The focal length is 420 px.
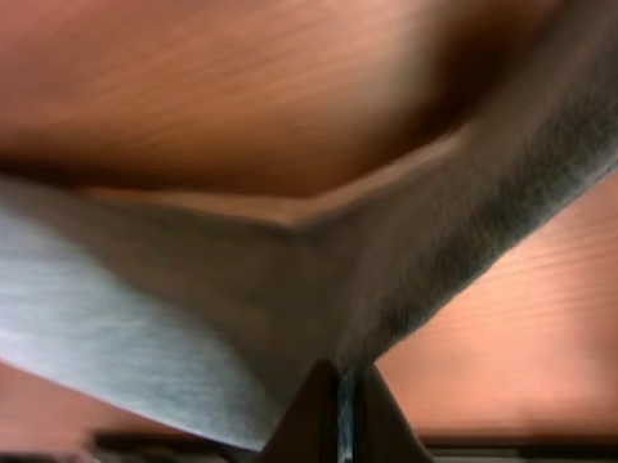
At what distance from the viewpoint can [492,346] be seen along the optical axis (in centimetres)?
28.3

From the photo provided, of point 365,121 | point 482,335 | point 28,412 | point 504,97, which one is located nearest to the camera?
point 504,97

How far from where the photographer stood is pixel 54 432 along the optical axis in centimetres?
61.5

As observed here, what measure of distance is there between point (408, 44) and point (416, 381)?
25.2cm

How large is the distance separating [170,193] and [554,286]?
0.252 meters

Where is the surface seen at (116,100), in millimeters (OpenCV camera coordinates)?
(-113, -78, 256)

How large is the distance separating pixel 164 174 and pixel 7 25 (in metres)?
0.114

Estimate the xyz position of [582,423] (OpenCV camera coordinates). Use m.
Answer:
(0.204, 0.144, 0.293)

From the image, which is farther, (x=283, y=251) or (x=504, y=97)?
(x=283, y=251)

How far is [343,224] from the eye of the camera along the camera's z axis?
0.800 ft

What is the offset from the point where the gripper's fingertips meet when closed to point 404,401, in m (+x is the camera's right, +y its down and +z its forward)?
(0.074, 0.110, 0.253)

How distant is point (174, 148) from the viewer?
26.4cm

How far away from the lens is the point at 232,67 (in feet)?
0.728

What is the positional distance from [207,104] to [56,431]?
58.9 centimetres

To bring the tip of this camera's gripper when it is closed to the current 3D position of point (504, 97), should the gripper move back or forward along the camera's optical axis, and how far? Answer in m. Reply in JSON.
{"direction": "forward", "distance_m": 0.091}

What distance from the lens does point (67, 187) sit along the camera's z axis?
0.310 metres

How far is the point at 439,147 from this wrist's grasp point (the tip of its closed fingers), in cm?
15.0

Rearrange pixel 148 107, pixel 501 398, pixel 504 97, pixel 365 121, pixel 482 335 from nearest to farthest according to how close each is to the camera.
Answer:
pixel 504 97 < pixel 365 121 < pixel 148 107 < pixel 482 335 < pixel 501 398

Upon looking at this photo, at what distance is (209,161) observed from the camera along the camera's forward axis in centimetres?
26.2

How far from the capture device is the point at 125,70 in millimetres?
242

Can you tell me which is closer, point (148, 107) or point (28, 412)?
point (148, 107)

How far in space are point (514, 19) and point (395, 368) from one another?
25.4 centimetres

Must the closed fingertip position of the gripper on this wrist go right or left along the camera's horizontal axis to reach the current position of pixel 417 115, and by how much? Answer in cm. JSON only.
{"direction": "right", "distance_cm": 4.7}

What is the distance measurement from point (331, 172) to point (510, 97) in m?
0.102

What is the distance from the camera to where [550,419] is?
305mm

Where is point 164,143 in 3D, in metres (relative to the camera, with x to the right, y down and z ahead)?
(-0.088, -0.054, 0.264)
